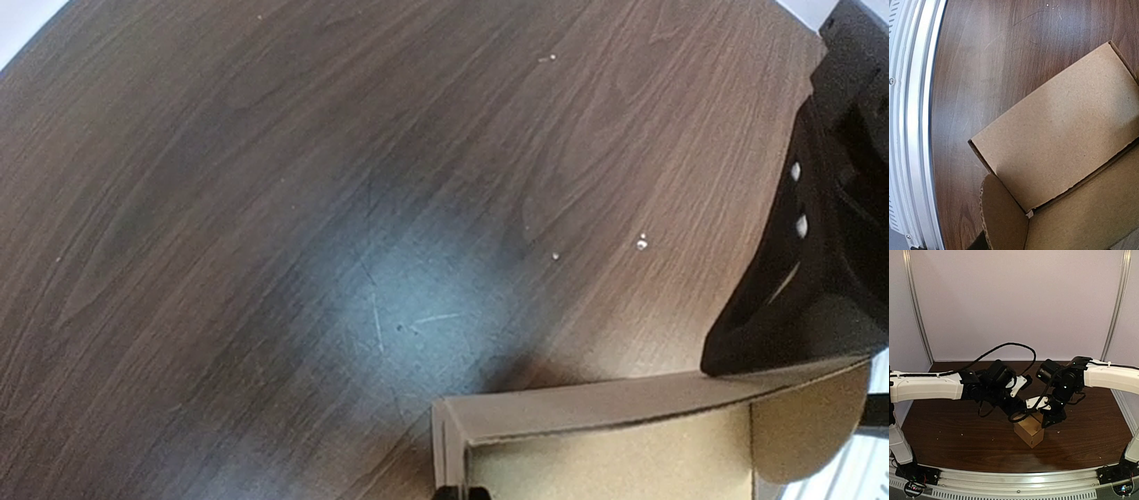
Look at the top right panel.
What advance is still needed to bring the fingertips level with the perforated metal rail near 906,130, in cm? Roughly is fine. The perforated metal rail near 906,130 is 12 centimetres ahead.
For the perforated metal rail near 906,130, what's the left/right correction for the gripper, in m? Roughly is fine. I'd say 0.18 metres to the left.
